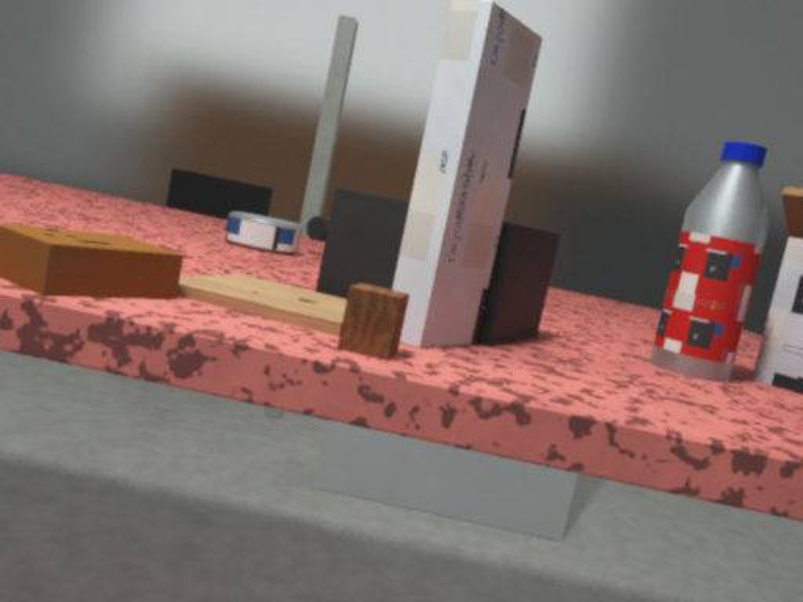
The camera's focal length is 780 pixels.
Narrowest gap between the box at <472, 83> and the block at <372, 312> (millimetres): 30 millimeters
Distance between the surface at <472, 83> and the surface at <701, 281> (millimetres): 243 millimeters
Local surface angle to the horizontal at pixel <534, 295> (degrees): 90 degrees
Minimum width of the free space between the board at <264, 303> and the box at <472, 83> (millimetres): 17 millimeters
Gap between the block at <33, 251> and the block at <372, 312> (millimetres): 107 millimeters
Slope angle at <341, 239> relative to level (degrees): 90 degrees
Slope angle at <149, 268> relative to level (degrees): 90 degrees
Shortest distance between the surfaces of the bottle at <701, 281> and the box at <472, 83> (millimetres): 162 millimeters
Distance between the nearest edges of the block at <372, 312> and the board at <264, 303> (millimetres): 12 millimeters
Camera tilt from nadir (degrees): 83 degrees
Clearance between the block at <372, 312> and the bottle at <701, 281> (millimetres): 251 millimeters
